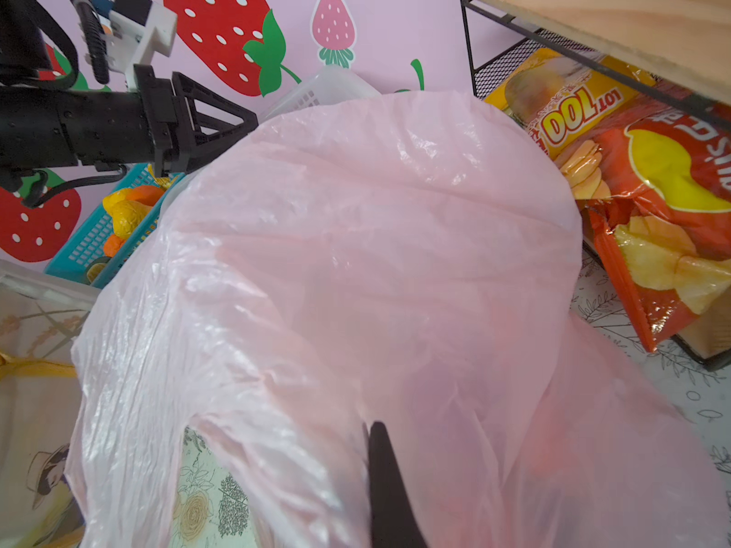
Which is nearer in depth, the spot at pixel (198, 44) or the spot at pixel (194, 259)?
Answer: The spot at pixel (194, 259)
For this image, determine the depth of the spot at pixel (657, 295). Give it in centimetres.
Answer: Around 18 centimetres
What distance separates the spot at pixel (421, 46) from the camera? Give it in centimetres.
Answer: Around 43 centimetres
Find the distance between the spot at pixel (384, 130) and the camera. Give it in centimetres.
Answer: Around 19 centimetres
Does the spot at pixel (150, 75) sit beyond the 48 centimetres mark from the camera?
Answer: Nope
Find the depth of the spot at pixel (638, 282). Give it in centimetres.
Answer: Around 18 centimetres
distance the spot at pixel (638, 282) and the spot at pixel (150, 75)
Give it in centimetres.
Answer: Around 38 centimetres
